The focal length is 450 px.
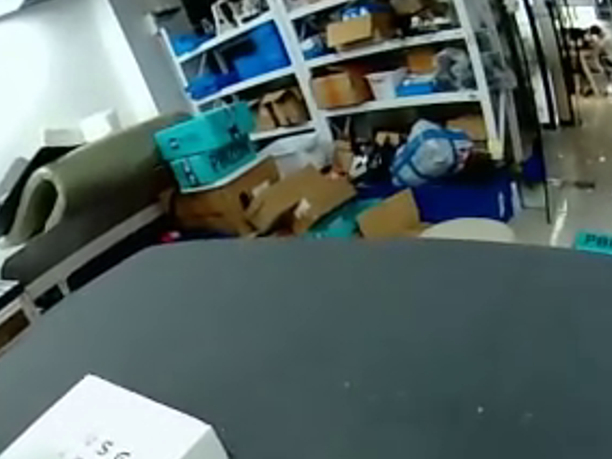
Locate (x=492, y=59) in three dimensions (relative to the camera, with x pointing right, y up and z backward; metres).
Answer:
(1.088, 1.065, -2.392)

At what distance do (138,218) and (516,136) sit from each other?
2.212m

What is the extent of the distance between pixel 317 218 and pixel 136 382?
5.602ft

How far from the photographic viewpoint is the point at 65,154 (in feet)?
6.376

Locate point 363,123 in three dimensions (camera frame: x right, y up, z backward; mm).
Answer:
(388, 725, -2996)

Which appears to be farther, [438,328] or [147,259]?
[147,259]

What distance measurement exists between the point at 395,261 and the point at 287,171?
1.902m

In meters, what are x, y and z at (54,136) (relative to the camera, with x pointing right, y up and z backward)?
(-1.785, 0.798, -2.953)

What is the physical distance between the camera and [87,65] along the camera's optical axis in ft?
10.836

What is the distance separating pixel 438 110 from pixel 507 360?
8.384ft

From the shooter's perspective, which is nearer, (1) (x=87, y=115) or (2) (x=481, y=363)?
(2) (x=481, y=363)

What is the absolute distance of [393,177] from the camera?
2566mm

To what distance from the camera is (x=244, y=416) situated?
1.208 feet

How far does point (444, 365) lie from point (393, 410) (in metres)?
0.067

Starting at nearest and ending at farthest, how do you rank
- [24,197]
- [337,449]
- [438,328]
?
1. [337,449]
2. [438,328]
3. [24,197]

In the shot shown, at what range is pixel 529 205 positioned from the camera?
2.548 meters

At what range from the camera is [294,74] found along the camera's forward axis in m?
3.102

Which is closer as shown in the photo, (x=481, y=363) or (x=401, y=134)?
(x=481, y=363)

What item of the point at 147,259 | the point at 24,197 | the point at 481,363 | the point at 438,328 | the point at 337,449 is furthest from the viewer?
the point at 24,197

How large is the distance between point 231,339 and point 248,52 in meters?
3.234

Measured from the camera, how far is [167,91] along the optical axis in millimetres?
3547

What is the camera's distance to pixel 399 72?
268.2 centimetres

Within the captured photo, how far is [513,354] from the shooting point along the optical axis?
352 mm
